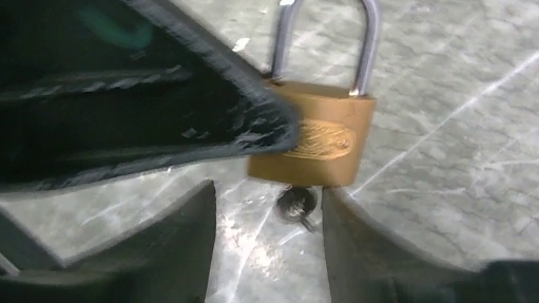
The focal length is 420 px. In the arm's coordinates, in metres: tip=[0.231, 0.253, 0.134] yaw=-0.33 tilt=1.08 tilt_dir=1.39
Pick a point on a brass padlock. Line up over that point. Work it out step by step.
Brass padlock: pixel (337, 114)
Going straight down, the gripper lands at: (268, 190)
Error right in the image ~ 0.029 m
Error up in the image ~ 0.020 m
Image right, in the arm's axes = (cos(yaw), sin(yaw)) = (cos(-0.33), sin(-0.33)) = (0.946, -0.324)
Image up, in the arm's axes = (-sin(yaw), cos(yaw)) = (0.324, 0.946)
Move = error right * image right + error up * image up = 0.029 * (0.946, -0.324) + 0.020 * (0.324, 0.946) = (0.034, 0.010) m
Target = tip + move = (0.231, 0.253) + (0.034, 0.010) = (0.265, 0.263) m
Distance to move = sqrt(0.034**2 + 0.010**2) = 0.035 m
Lined up before the move (within 0.02 m)? 0.035 >= 0.02, so no
